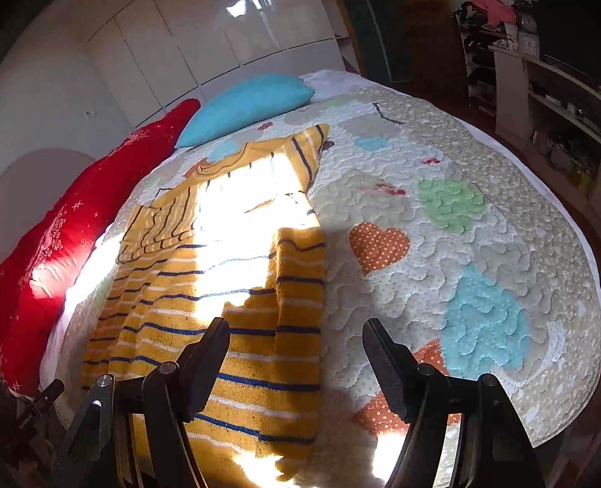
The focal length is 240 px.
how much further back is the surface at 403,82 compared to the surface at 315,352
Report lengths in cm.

219.3

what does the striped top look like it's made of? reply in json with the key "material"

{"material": "fabric"}

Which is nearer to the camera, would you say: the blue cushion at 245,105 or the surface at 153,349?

surface at 153,349

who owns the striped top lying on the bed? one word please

unknown

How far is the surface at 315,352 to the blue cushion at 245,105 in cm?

63.9

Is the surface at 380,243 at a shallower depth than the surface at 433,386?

no

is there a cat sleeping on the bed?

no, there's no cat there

